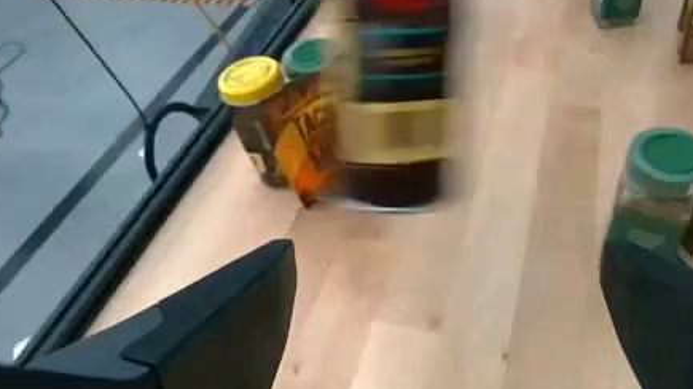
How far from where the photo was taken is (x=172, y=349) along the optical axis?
0.216 ft

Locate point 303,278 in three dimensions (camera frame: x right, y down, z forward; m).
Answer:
(-0.031, 0.063, 0.396)

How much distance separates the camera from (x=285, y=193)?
45.7 cm

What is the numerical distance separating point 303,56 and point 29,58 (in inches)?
98.04

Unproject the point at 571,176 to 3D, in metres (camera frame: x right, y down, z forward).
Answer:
(0.185, -0.015, 0.409)

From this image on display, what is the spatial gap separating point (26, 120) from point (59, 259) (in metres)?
0.81

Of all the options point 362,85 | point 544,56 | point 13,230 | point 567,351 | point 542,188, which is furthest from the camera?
point 13,230

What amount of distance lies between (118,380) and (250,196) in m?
0.41

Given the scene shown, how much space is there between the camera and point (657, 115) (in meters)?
0.43

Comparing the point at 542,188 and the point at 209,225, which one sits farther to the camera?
the point at 209,225

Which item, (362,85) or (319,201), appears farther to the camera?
(319,201)

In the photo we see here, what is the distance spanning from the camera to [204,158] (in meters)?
0.50

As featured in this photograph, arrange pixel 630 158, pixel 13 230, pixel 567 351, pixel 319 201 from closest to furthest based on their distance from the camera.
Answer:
pixel 630 158 < pixel 567 351 < pixel 319 201 < pixel 13 230

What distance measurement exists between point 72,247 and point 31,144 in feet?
2.02

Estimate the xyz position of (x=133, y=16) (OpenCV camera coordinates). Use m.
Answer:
(-0.997, -0.838, 2.512)

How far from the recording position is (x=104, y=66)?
221.8 cm

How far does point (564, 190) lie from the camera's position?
0.40m

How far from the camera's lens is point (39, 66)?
2364 mm

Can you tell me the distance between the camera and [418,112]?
6.36 inches

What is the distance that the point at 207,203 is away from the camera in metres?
0.47

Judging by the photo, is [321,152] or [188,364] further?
[321,152]

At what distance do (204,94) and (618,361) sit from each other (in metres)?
1.88

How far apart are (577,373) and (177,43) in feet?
7.46
